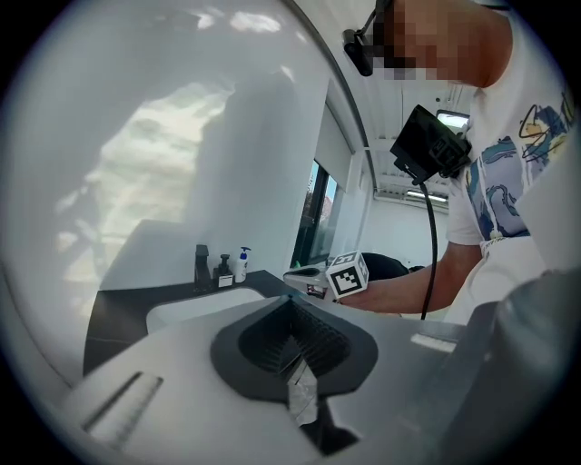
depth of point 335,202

Its depth is about 212.3cm.

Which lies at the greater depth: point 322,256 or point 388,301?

Farther: point 322,256

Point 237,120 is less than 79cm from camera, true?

yes

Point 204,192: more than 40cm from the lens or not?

yes

